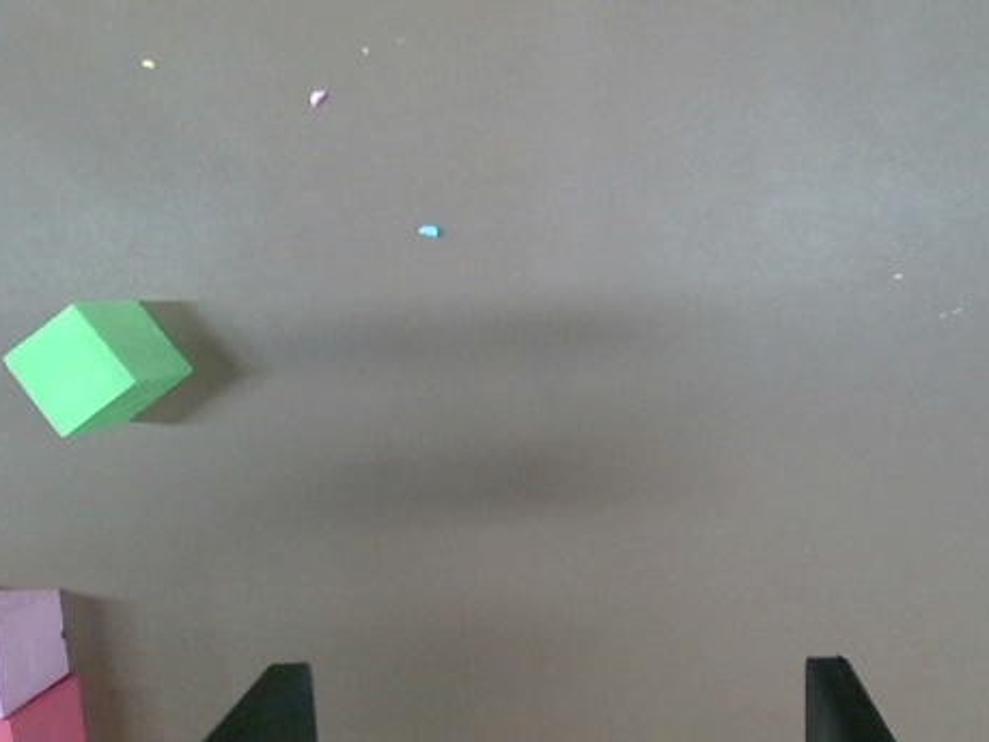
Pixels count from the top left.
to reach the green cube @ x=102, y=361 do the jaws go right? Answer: No
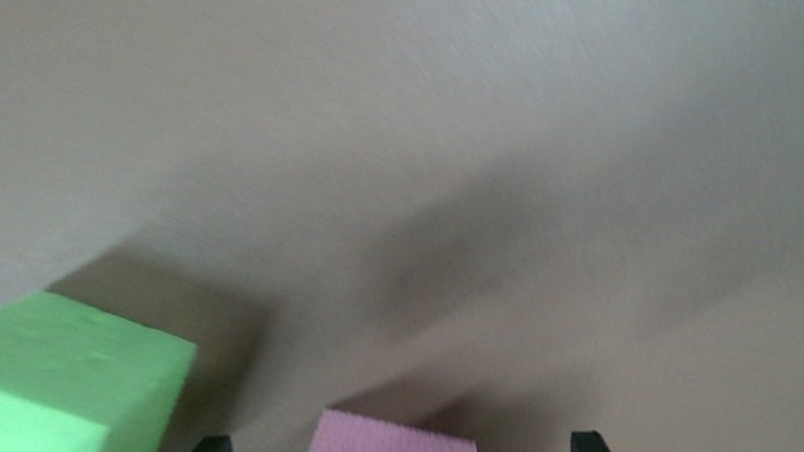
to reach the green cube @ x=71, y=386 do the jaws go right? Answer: No
